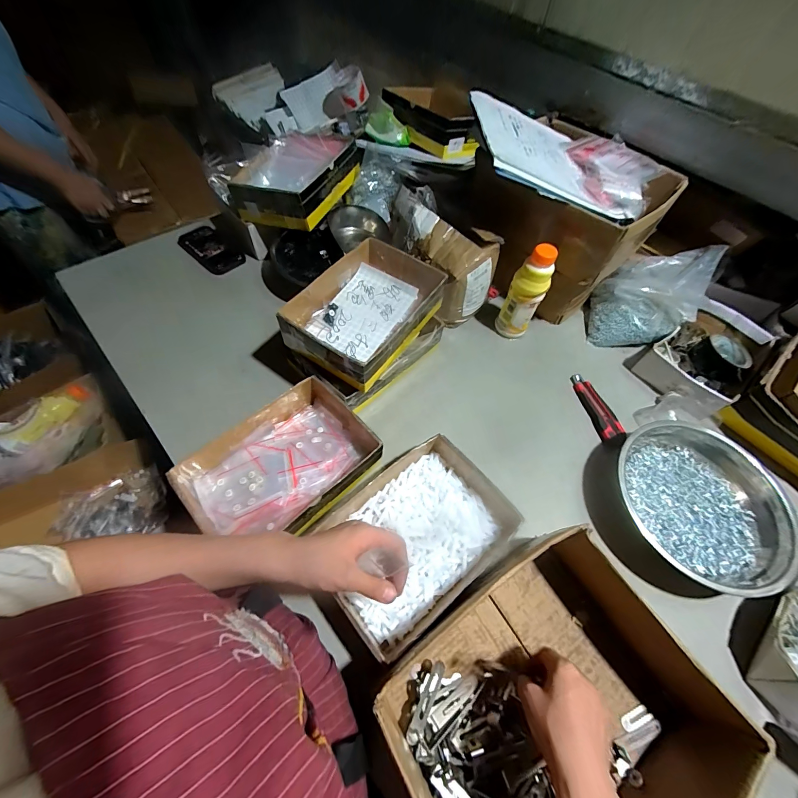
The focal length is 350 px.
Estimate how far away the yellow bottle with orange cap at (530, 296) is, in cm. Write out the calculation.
Edge pixels: (550, 243), (503, 337)
Physical span ≈ 20.1 cm
Span in the image = √((550 - 503)² + (337 - 243)²) = 105 px
Distance from the camera = focal length · physical span / span in the image = 350 · 20.1 / 105 = 67.0 cm
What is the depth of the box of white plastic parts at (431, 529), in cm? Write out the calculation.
Edge pixels: (479, 469), (340, 610)
Physical span ≈ 27.7 cm
Span in the image = √((479 - 340)² + (610 - 469)²) = 198 px
Distance from the camera = focal length · physical span / span in the image = 350 · 27.7 / 198 = 49.0 cm
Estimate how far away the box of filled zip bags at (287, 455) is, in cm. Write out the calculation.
Edge pixels: (197, 527), (360, 419)
Physical span ≈ 29.4 cm
Span in the image = √((360 - 197)² + (527 - 419)²) = 196 px
Distance from the camera = focal length · physical span / span in the image = 350 · 29.4 / 196 = 52.5 cm
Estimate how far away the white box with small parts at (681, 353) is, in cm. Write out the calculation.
Edge pixels: (637, 425), (759, 325)
Physical span ≈ 31.6 cm
Span in the image = √((759 - 637)² + (425 - 325)²) = 158 px
Distance from the camera = focal length · physical span / span in the image = 350 · 31.6 / 158 = 70.0 cm
